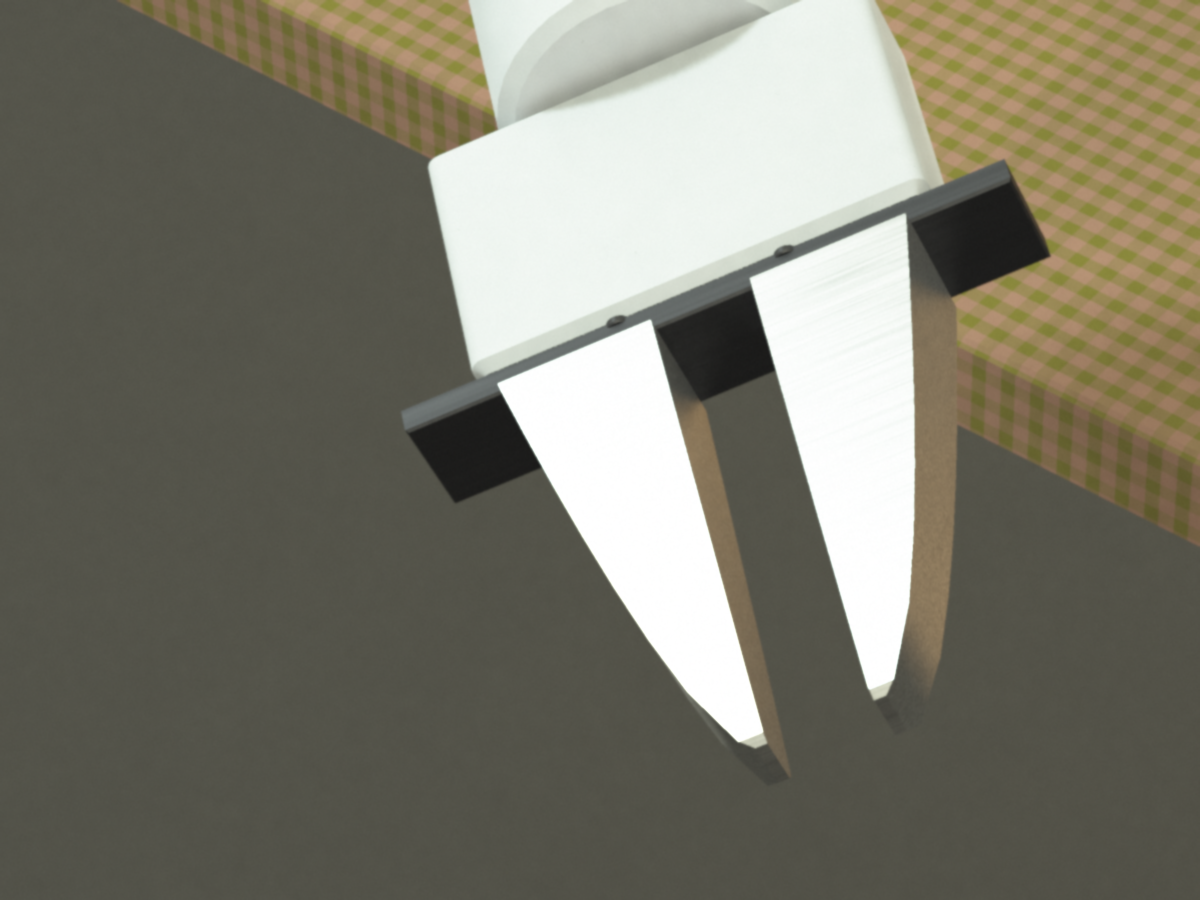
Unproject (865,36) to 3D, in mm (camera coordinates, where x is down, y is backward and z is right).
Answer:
(-78, -993, 50)

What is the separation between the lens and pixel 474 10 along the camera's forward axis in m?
1.040

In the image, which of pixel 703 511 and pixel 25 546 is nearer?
pixel 703 511

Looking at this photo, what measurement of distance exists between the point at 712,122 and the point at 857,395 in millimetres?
79

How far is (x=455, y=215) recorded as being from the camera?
1.007 meters

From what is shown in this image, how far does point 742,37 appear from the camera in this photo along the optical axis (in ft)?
3.300

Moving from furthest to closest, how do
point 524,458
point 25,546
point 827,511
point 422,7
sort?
point 25,546
point 422,7
point 524,458
point 827,511

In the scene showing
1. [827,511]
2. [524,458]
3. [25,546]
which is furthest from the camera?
[25,546]

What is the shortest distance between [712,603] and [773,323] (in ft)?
0.196

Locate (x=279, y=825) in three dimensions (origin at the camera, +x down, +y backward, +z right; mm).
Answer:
(150, -2102, -128)

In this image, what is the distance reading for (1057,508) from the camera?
222.2cm

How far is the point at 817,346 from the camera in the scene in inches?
37.43

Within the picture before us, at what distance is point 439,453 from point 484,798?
3.717 feet

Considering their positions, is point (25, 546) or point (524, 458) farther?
point (25, 546)

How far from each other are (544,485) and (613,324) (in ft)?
4.152

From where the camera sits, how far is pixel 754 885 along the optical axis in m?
2.072

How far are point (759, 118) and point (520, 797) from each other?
1138 millimetres

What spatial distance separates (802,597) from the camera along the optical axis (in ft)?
7.176

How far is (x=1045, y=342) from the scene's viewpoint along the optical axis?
49.57 inches

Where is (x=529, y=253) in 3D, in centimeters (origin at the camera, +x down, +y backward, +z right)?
(-3.7, -99.3, -1.3)

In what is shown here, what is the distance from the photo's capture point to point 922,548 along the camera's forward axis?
92.3cm

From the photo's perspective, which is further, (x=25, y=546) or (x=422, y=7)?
(x=25, y=546)

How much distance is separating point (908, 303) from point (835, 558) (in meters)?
0.054
